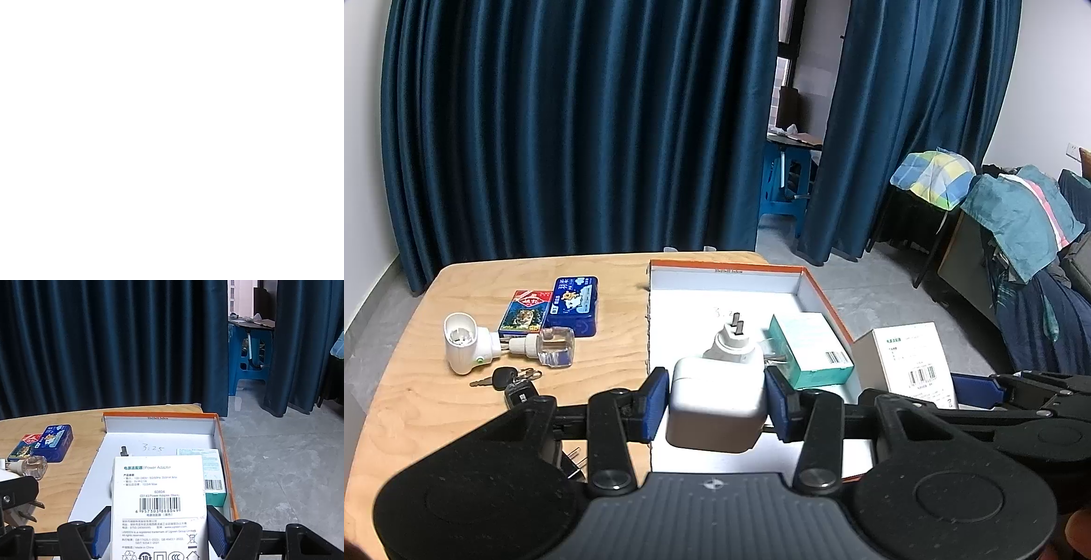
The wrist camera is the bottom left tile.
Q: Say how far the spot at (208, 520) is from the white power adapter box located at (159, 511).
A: 27 millimetres
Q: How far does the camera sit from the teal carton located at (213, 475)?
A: 329 millimetres
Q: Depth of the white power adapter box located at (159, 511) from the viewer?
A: 121 millimetres
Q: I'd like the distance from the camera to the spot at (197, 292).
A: 962 millimetres
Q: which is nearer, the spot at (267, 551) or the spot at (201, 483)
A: the spot at (267, 551)
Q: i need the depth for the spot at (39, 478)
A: 363 millimetres
